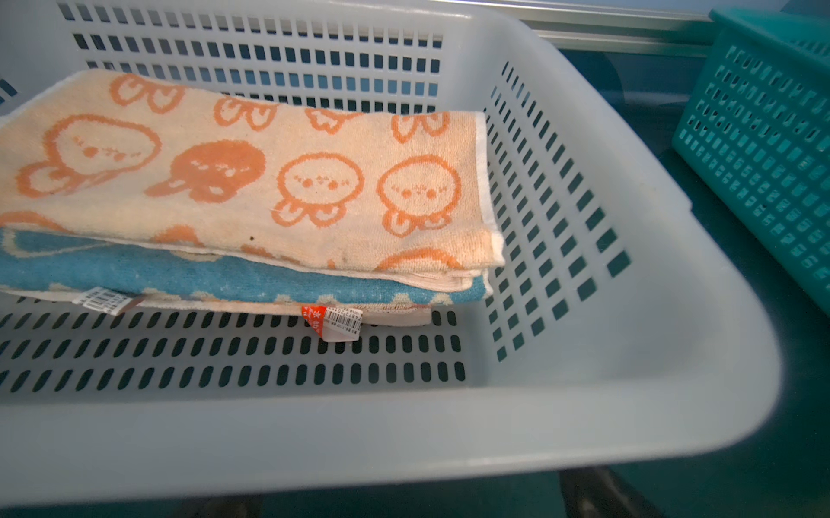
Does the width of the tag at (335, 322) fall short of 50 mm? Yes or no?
yes
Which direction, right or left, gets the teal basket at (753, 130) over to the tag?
left
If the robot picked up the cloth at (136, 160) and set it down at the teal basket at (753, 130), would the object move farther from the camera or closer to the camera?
farther
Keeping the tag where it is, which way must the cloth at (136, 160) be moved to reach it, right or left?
right
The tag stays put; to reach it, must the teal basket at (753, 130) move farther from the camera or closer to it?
closer
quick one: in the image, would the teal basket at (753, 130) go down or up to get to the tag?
down
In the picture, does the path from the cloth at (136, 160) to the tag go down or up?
down
